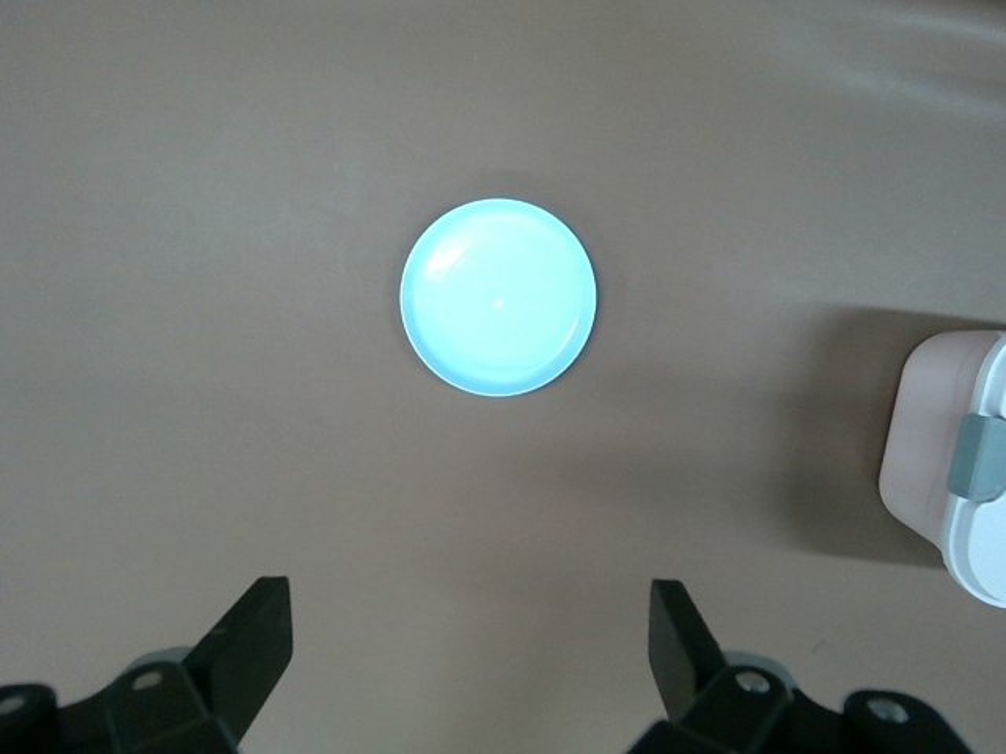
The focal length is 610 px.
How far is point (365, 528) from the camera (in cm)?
62.9
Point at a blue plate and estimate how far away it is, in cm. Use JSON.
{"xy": [497, 296], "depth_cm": 59.0}
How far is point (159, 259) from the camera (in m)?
0.592
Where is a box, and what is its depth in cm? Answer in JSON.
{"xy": [945, 456], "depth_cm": 50.6}
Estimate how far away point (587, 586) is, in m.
0.637
